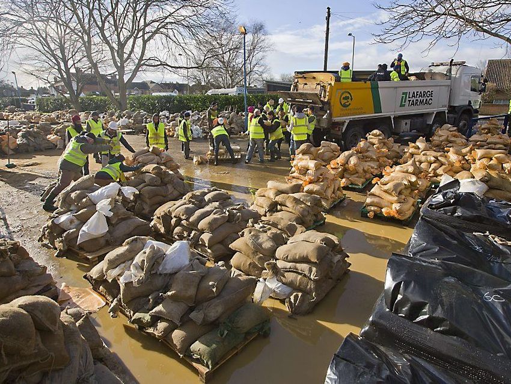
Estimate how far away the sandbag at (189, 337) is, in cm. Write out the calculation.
Opposite edges: (178, 353), (211, 324)
Actual span ≈ 37.0 cm
Span in the image = sqrt((211 - 178)^2 + (353 - 324)^2) = 44 px
Focal length ≈ 340 px
Distance = focal length * actual span / span in the image = 340 * 37.0 / 44 = 285.9 cm
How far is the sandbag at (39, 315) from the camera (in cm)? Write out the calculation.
Opposite edges: (19, 297), (58, 329)
Actual span ≈ 28.0 cm
Span in the image = sqrt((58 - 19)^2 + (329 - 297)^2) = 50 px
Distance = focal length * actual span / span in the image = 340 * 28.0 / 50 = 190.4 cm
